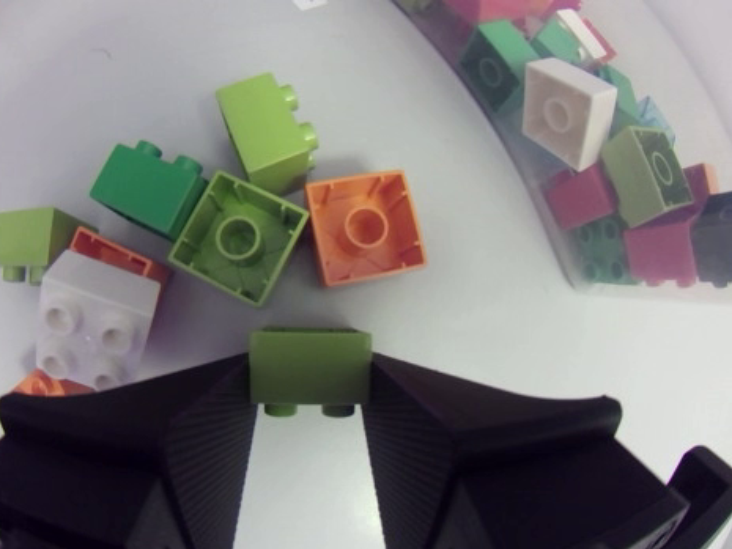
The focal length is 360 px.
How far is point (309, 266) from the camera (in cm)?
12.4
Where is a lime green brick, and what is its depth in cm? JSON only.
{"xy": [309, 362], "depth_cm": 8.9}
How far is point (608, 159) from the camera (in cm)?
8.2
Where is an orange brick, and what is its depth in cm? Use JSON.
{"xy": [369, 246], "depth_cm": 10.4}
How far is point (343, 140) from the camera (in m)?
0.13
